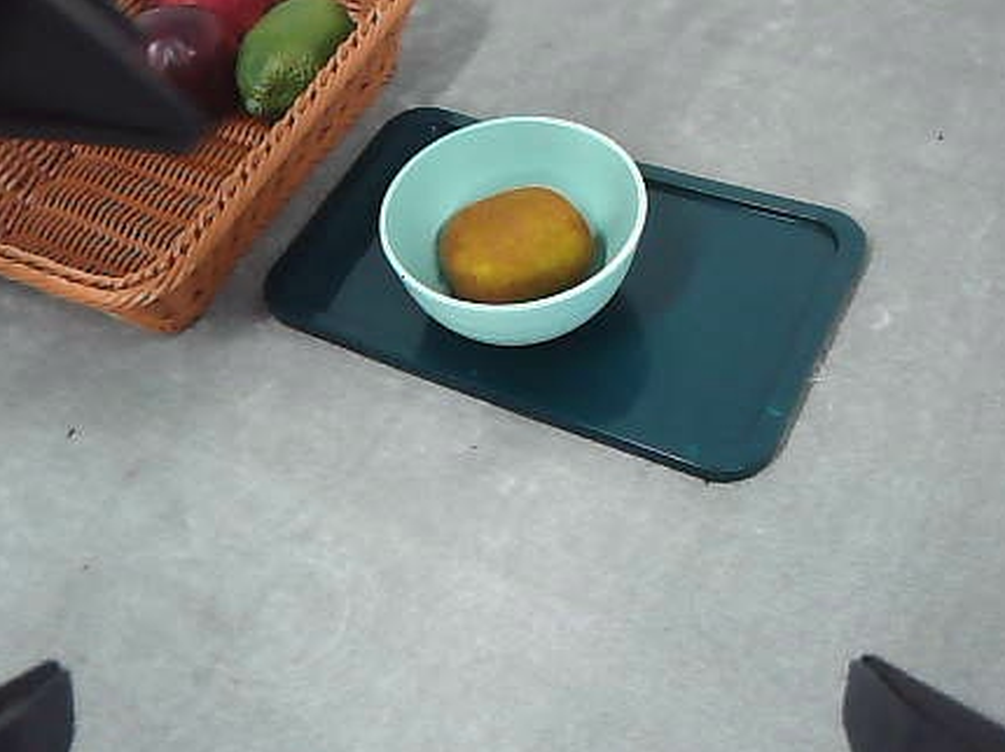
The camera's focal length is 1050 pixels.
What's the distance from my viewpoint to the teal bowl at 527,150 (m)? 0.51
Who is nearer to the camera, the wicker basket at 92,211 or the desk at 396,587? desk
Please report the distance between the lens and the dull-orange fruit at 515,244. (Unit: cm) 47
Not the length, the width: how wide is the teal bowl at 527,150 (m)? 0.12
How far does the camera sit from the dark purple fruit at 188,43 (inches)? 22
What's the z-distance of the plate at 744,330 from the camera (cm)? 49
